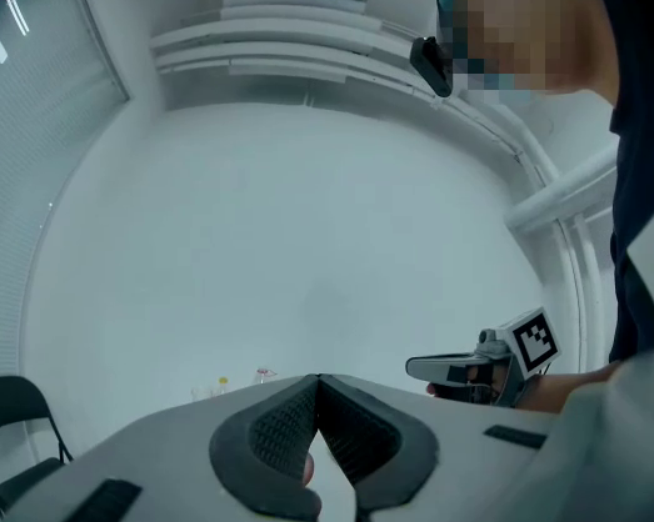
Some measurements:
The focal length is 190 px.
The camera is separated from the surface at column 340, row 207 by 89.3 cm.
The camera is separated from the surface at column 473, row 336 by 79.1 cm.
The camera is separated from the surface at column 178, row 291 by 61.6 cm.
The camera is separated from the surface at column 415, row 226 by 94.8 cm.
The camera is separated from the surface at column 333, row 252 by 79.8 cm.
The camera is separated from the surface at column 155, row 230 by 68.4 cm.
